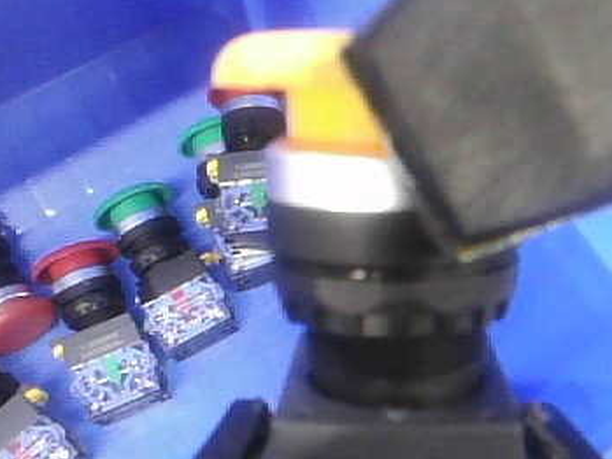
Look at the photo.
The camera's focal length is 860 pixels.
the surface at (42, 102) z distance from camera (cm): 45.7
the surface at (155, 451) to the surface at (540, 76) depth separation (cm): 31.5
shallower of the surface at (51, 254) and the surface at (160, 95): surface at (51, 254)
the surface at (449, 274) observed depth (cm): 8.2
